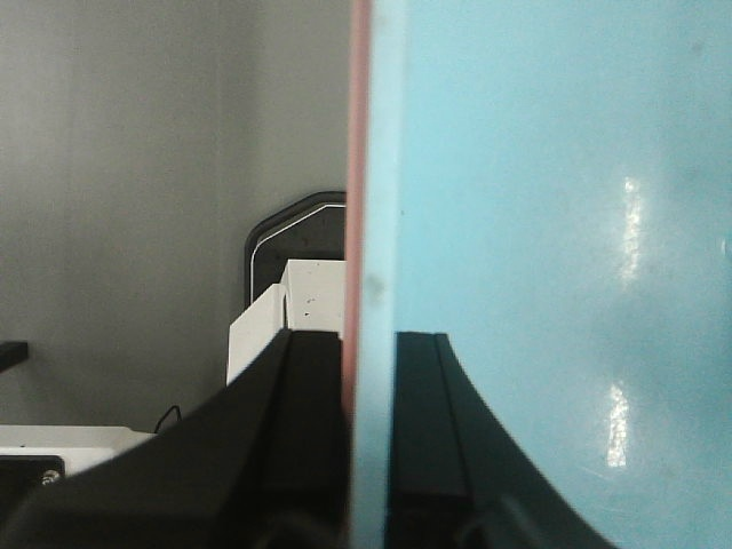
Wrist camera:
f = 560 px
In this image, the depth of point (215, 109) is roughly 1035 mm.
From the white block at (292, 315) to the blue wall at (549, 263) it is 714 mm.
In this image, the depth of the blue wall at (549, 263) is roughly 194 mm.
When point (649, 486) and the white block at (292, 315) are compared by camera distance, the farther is the white block at (292, 315).
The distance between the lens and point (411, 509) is 73 mm.
